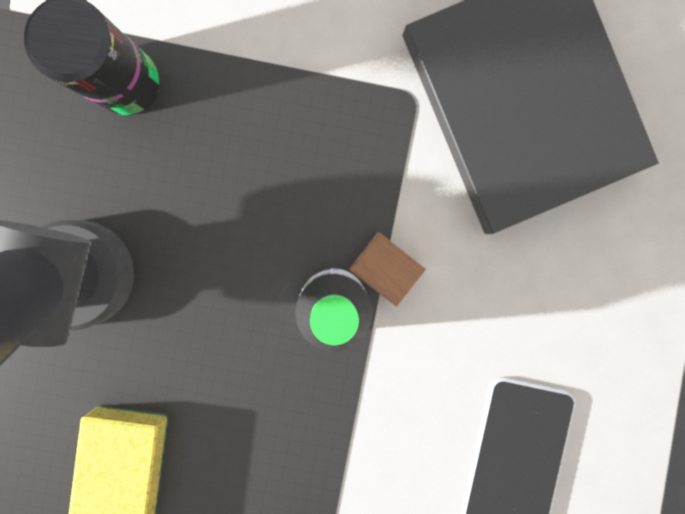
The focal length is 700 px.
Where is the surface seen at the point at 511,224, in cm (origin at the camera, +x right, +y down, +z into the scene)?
(13.1, -2.5, 54.3)

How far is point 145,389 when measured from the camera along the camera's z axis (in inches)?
22.53

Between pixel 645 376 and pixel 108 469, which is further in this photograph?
pixel 645 376

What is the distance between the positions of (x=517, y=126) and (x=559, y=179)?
0.052m

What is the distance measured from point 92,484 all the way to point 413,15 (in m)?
0.443

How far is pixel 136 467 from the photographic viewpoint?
1.754 feet

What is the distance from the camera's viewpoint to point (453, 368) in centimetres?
57.7

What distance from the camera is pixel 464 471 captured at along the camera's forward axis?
1.905 feet

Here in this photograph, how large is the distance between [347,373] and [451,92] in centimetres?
23.8

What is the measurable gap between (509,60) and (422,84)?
0.232 ft

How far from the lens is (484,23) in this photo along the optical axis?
537mm

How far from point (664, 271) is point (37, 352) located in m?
0.516

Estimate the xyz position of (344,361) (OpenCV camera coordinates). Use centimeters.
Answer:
(0.2, 8.5, 57.4)

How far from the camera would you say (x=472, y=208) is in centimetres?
57.3

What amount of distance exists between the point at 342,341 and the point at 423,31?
0.253m

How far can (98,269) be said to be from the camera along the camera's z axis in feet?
1.746

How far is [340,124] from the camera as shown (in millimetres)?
567

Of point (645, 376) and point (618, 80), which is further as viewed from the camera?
point (645, 376)

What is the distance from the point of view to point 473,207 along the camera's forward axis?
57.0 cm

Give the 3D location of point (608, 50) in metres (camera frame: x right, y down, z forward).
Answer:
(0.204, -0.159, 0.539)
